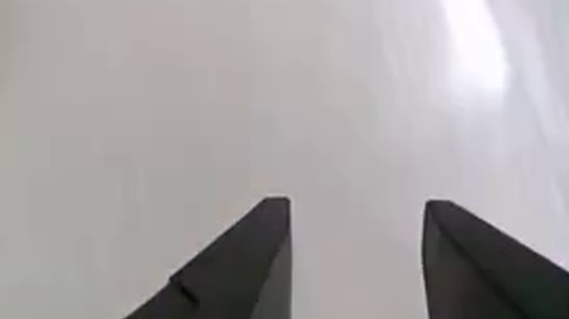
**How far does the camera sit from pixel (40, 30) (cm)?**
I'd estimate 31.9 centimeters.

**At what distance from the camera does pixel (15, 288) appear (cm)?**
Approximately 30.9 centimeters.

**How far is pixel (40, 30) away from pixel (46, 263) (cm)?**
Straight line: 10.9 centimeters.

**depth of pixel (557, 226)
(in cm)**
Looks like 28.3 centimeters.

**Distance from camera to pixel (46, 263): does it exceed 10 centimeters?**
Yes.

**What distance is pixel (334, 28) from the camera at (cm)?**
The depth is 30.1 centimeters.

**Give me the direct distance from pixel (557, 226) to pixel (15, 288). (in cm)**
It comes to 23.8 centimeters.

